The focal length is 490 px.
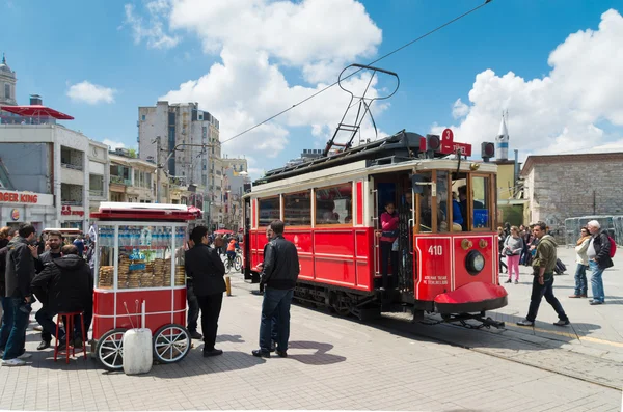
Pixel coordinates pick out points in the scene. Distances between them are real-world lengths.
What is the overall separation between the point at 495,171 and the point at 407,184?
1.51 meters

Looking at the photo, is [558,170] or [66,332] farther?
[558,170]

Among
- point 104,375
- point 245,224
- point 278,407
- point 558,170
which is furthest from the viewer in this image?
point 558,170

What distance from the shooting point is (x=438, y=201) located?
7.93 meters

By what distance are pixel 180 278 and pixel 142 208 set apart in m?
1.11

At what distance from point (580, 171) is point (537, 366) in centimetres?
3299

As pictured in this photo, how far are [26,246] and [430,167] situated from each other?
5.95 metres

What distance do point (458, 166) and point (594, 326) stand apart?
3.80m

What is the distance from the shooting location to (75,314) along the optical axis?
21.9 feet

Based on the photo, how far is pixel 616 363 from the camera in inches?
254

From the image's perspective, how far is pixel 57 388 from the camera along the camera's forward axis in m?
5.48

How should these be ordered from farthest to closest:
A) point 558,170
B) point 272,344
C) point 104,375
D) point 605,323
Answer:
point 558,170 → point 605,323 → point 272,344 → point 104,375

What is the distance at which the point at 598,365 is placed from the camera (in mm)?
6359

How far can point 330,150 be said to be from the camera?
42.2ft

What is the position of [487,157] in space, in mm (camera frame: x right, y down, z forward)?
(3064, -850, 8555)

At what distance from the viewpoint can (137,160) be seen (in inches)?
1989

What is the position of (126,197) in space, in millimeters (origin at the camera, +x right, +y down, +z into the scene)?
(-18554, -832, 49188)

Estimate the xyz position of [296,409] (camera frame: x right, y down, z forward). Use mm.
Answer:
(-148, 1997, 4820)

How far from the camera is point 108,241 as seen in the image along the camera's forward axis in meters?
6.50

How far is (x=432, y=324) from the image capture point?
826 cm

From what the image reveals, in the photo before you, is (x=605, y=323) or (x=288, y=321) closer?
(x=288, y=321)

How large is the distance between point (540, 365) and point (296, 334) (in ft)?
12.4
